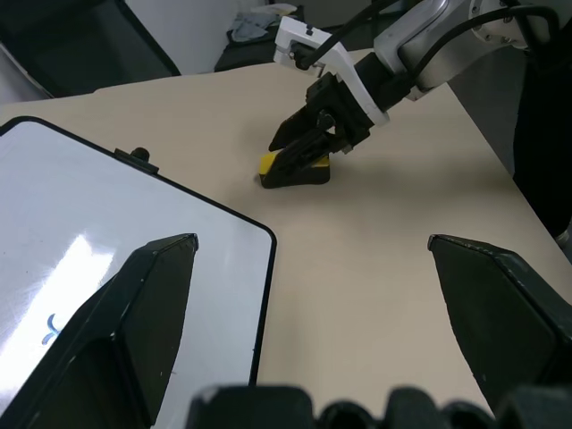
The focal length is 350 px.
Query: How long would a straight line from point 499,20 to point 433,87 be (millimeters)?
Result: around 65 millimeters
Query: Compare point 354,90 with point 285,206: which one is closer to the camera?
Result: point 354,90
Query: Next, the distance between point 12,124 and point 285,206. (in millimeters)
Result: around 221 millimeters
Query: Verify: point 315,105 has smaller depth from the camera than point 273,357. Reply YES or NO.
Result: NO
